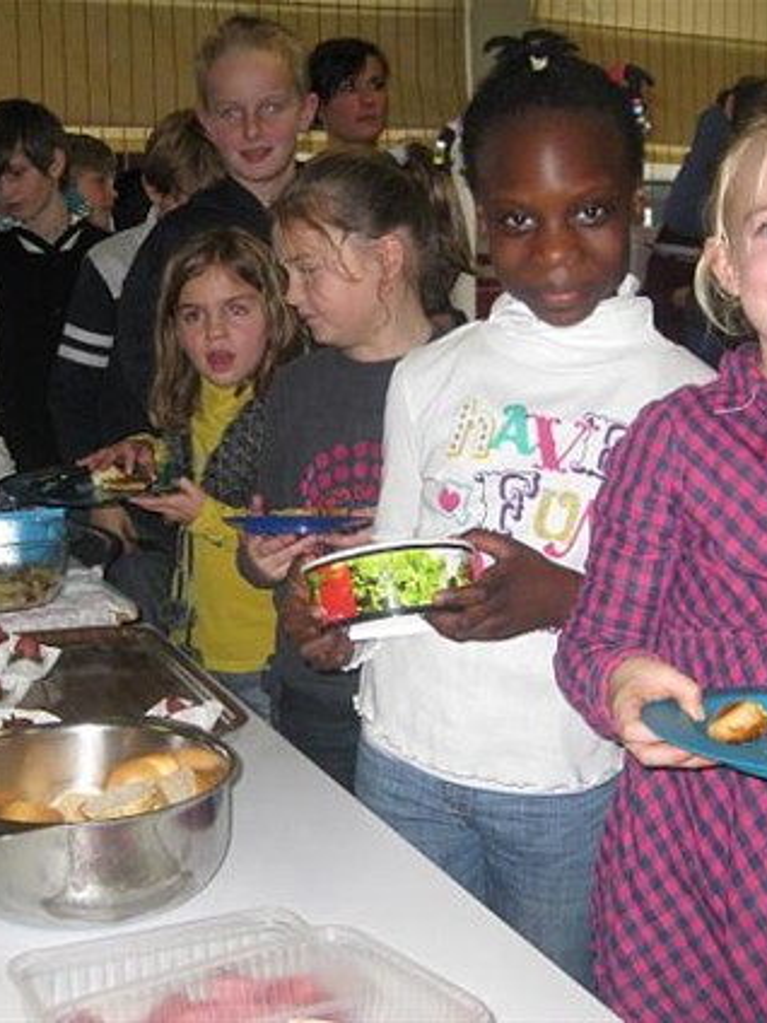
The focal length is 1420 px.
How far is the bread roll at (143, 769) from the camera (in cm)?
115.0
